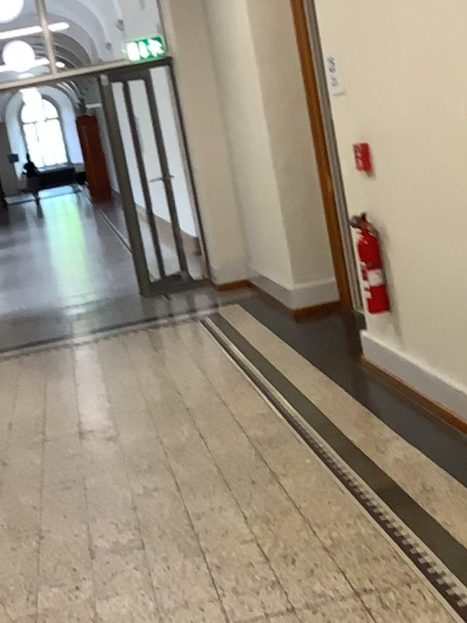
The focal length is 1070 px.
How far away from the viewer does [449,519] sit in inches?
148

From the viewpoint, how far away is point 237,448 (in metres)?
4.98

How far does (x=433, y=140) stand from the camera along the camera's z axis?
4.38 metres

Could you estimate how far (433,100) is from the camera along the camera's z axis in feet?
14.0

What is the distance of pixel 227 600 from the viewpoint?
3436mm

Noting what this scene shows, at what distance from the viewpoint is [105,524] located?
14.1 ft
